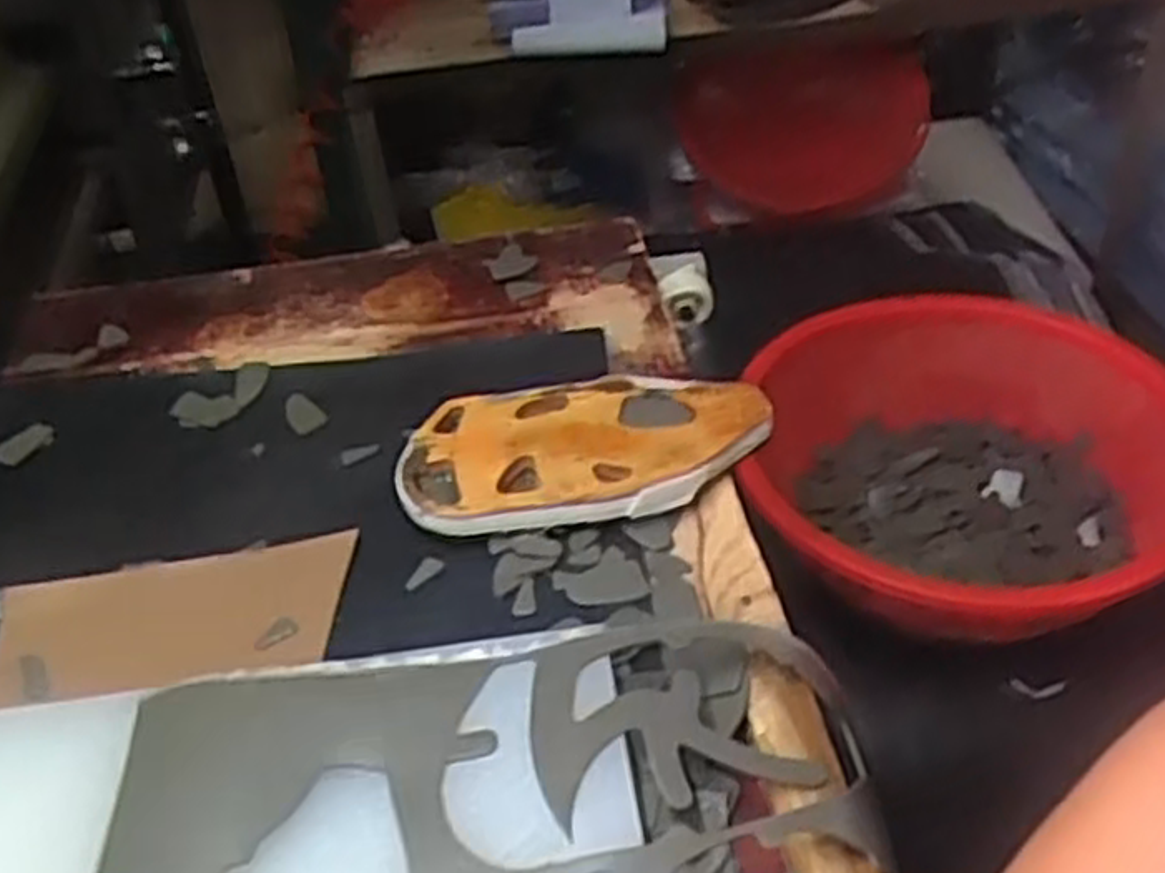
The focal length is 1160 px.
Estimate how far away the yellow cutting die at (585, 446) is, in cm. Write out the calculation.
Edge pixels: (394, 475), (771, 430)
Real span ≈ 22.7 cm
Apparent span = √((771 − 394)² + (475 − 430)²) = 380 px
Distance from the camera = focal length × real span / apparent span = 1160 × 22.7 / 380 = 69.3 cm
